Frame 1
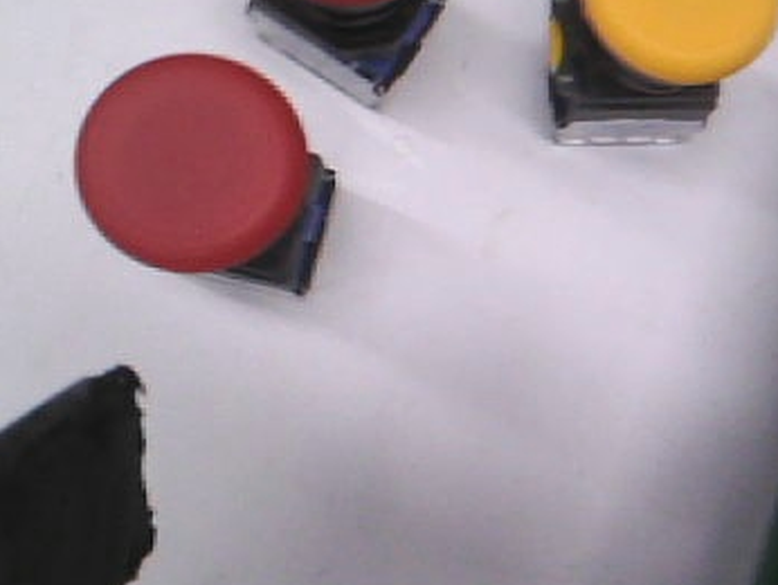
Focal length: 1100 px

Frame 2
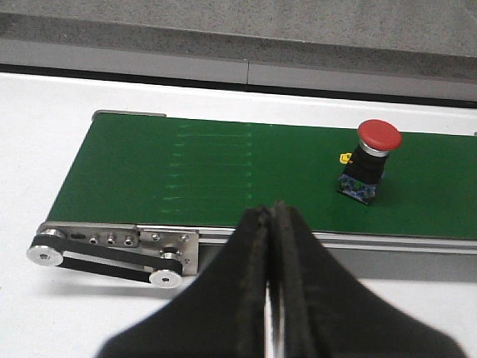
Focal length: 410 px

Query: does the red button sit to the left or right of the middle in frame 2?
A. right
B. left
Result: A.
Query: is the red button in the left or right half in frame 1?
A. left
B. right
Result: A.
